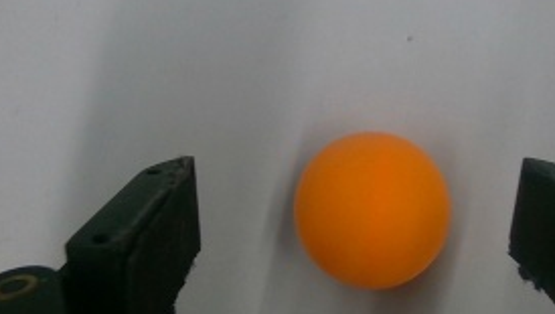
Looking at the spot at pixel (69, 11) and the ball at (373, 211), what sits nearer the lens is the ball at (373, 211).
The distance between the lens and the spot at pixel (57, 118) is 17 centimetres.
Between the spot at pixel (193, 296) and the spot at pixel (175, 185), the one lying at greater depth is the spot at pixel (193, 296).
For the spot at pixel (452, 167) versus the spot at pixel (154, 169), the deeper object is the spot at pixel (452, 167).
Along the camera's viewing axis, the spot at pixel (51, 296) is 6 centimetres out.
